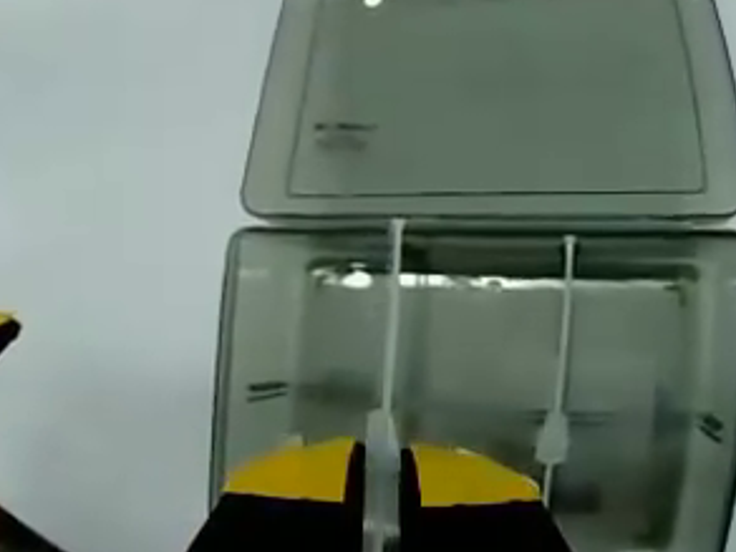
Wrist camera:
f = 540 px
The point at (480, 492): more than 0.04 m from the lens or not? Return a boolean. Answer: true
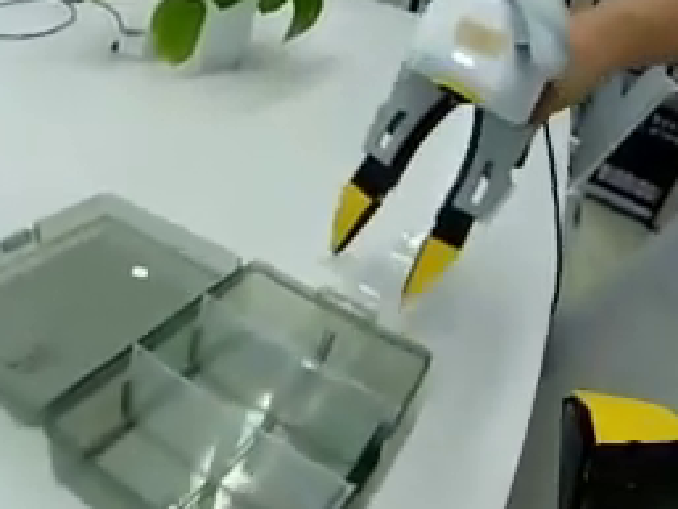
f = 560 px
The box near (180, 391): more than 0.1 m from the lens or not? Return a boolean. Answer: true
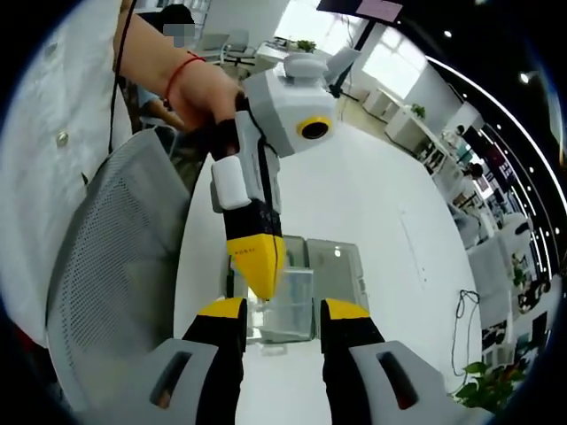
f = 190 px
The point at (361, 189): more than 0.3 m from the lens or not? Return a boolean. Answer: true
